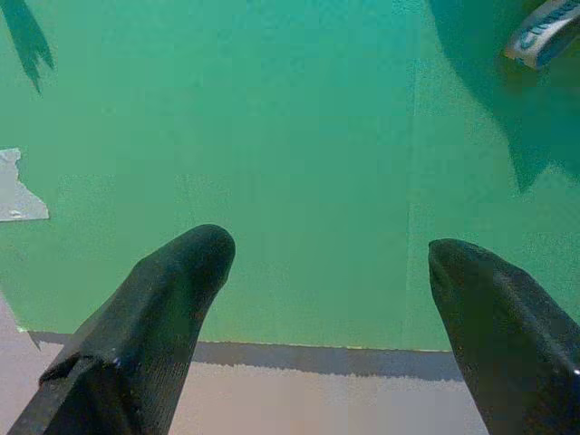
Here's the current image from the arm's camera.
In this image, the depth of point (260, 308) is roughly 0.248 m.
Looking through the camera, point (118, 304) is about 0.065 m away.
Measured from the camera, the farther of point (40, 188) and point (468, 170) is point (40, 188).
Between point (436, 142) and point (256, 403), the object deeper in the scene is point (256, 403).
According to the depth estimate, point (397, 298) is 0.232 m from the camera.
